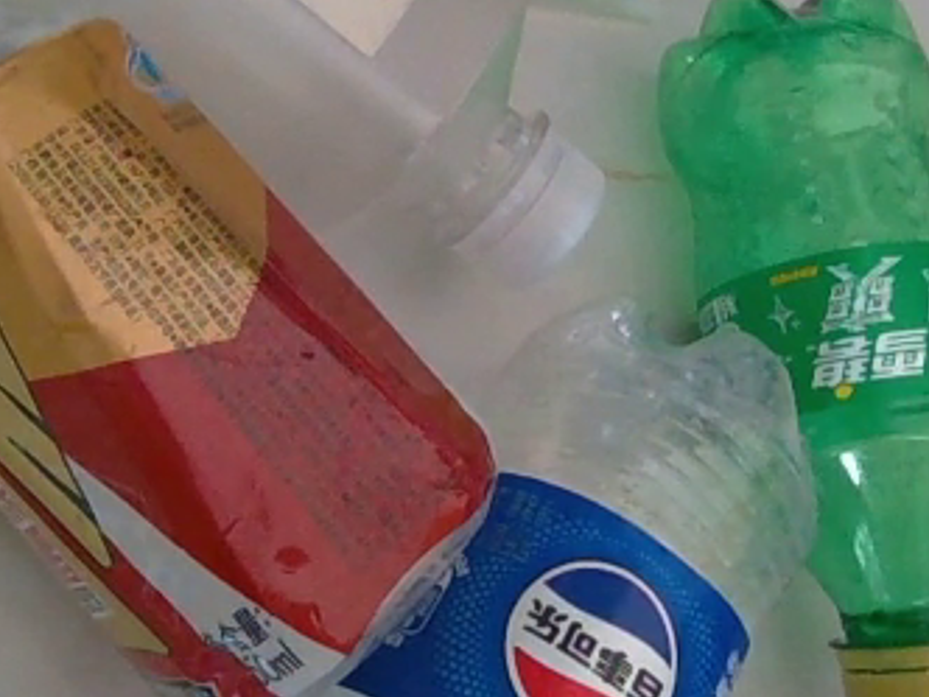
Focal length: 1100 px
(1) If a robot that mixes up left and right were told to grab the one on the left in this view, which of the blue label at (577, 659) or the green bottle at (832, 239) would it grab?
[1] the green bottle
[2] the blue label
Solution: 1
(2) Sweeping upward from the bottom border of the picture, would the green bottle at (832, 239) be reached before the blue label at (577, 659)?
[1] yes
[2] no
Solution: 2
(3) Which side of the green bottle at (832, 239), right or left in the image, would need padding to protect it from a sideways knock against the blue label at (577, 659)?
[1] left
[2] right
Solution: 1
